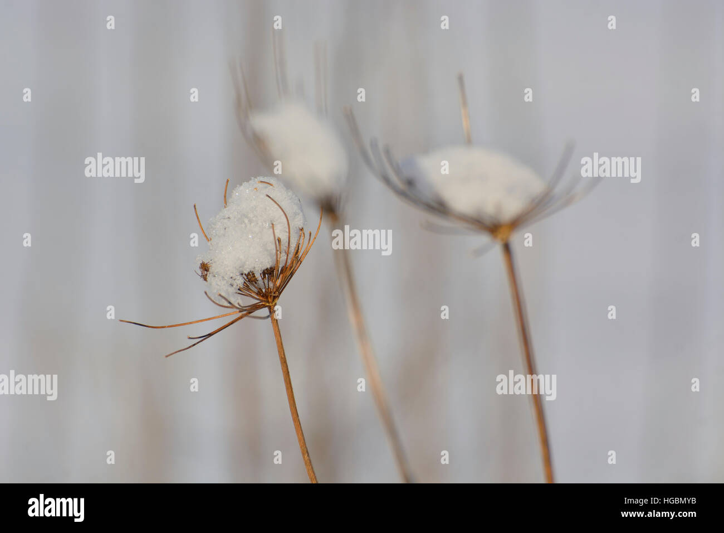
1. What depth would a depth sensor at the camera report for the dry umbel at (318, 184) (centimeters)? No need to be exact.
18 cm.
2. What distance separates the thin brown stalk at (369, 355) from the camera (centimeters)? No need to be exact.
18 cm.
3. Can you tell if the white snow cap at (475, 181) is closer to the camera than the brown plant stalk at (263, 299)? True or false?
False.
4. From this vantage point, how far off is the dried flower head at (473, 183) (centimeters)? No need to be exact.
17 cm.
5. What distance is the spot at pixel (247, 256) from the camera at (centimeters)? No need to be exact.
15 cm.
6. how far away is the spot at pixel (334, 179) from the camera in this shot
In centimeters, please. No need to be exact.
18 cm.
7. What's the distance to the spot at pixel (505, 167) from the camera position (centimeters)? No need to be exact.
17 cm.
